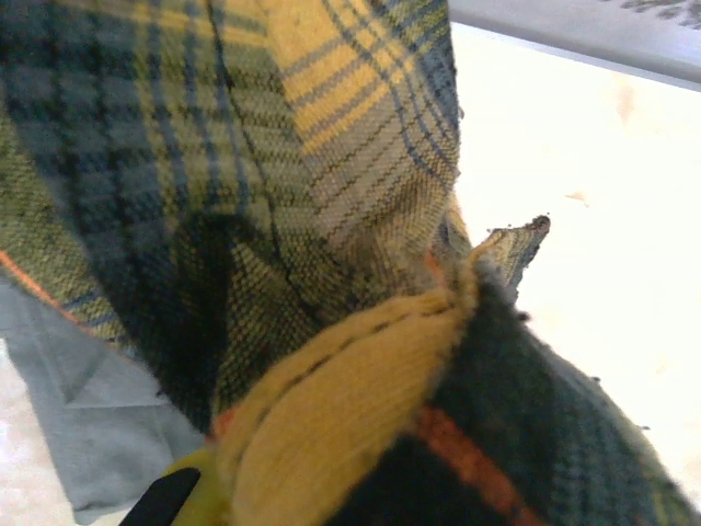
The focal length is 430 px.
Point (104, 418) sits 9.2 inches from the camera.
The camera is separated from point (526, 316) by 13.0 inches.
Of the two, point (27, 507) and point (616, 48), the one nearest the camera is point (27, 507).
